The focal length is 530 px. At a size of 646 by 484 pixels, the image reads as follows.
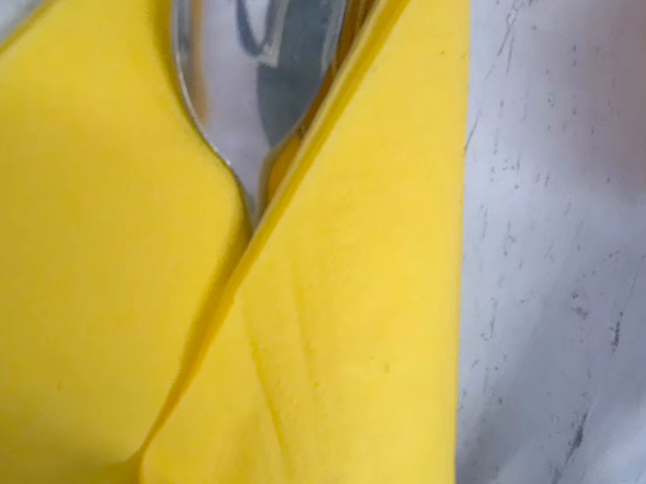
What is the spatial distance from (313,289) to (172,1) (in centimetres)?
5.3

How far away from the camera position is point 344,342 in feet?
0.36

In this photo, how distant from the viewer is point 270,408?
0.325 ft

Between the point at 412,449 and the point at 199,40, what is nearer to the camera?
the point at 199,40

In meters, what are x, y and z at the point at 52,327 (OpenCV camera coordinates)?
(-0.039, 0.012, 0.071)

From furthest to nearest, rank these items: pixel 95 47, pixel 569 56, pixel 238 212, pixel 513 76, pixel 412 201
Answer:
1. pixel 569 56
2. pixel 513 76
3. pixel 412 201
4. pixel 238 212
5. pixel 95 47

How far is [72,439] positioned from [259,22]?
0.07 m

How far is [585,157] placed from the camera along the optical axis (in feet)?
0.64

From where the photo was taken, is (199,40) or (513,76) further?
(513,76)

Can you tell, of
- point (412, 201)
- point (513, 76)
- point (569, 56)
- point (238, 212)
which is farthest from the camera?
point (569, 56)

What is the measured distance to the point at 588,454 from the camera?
219mm

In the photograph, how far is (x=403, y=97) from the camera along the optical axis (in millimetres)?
116

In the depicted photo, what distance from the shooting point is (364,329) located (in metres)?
0.11

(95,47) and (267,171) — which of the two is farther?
(267,171)

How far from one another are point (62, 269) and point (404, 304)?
0.243 feet

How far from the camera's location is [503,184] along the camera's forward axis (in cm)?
16.2

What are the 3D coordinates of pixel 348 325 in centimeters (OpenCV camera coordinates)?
(0.4, 1.6, 11.0)

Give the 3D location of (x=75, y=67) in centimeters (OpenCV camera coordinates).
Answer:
(-3.5, -2.3, 7.1)

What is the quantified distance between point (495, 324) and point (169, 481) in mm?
107

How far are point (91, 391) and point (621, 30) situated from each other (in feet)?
0.66

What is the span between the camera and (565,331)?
0.644ft

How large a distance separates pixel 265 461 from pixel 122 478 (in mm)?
28

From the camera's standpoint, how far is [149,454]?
0.08 metres
